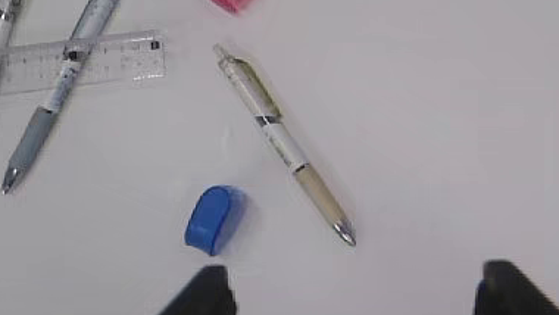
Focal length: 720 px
**Looking at this picture, how long is the blue sharpener at (219, 208)?**
approximately 3.8 cm

**Not the length, the width: how wide is the blue sharpener at (219, 208)?**
approximately 2.6 cm

**Give the depth of the blue sharpener at (219, 208) relative to the camera.**
approximately 39.5 cm

**I want to know how far the pen at (240, 72) is from the camera.**
approximately 43.7 cm

